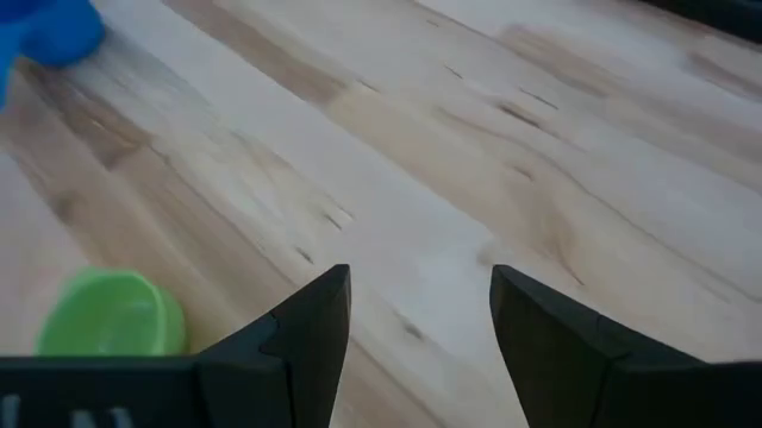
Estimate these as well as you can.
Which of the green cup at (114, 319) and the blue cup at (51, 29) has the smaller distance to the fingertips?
the green cup
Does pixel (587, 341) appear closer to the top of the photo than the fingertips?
no
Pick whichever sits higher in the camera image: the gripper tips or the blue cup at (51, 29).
the blue cup at (51, 29)
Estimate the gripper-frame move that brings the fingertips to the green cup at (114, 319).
0.164 m left, 0.073 m down, 0.085 m forward
